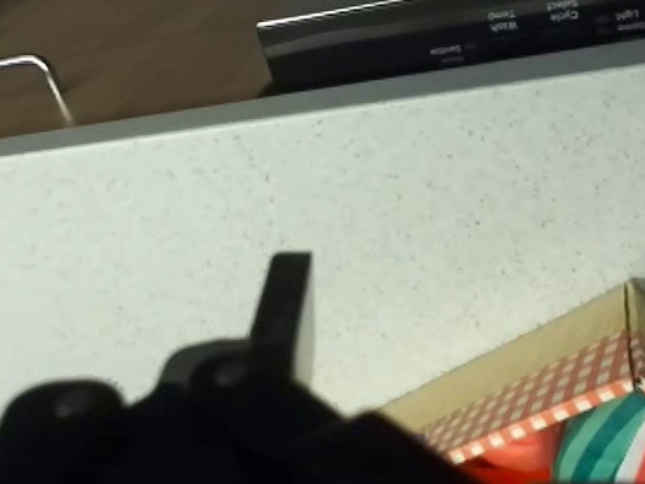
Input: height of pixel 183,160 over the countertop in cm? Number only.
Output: 0.0
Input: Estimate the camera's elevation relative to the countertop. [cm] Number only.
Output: 36.8
